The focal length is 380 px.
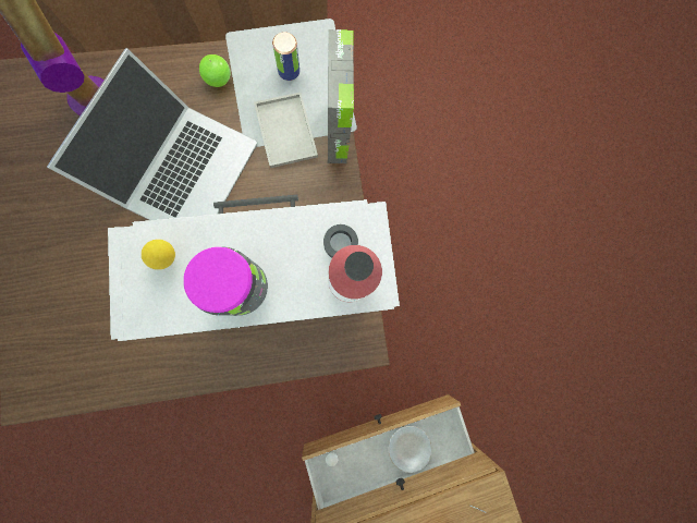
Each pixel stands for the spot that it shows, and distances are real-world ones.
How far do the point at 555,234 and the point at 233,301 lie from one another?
6.423 ft

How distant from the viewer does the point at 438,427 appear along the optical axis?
1.359 meters

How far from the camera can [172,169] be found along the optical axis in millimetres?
1051

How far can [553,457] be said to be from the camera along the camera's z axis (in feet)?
5.879

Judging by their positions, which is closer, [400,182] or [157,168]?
[157,168]

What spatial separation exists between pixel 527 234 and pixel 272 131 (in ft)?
4.754

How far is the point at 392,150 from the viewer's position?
6.466 feet

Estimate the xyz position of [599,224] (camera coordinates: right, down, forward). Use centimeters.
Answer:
(132.0, -19.2, 197.8)

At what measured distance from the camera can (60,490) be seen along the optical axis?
1.649 meters

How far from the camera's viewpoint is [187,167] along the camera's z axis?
1.055 m

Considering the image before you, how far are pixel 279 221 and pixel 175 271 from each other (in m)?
0.165

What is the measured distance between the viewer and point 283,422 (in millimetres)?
1744

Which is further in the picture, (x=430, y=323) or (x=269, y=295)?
(x=430, y=323)

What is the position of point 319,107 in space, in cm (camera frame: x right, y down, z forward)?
(-8.6, -45.8, 111.8)

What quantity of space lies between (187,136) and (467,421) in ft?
5.506

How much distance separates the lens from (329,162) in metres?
1.090

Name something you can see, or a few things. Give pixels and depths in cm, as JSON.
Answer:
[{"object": "tray", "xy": [285, 130], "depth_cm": 109.8}, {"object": "can", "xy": [286, 56], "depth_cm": 101.5}, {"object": "ball", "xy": [158, 254], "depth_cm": 50.5}]

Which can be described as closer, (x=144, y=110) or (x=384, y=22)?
(x=144, y=110)
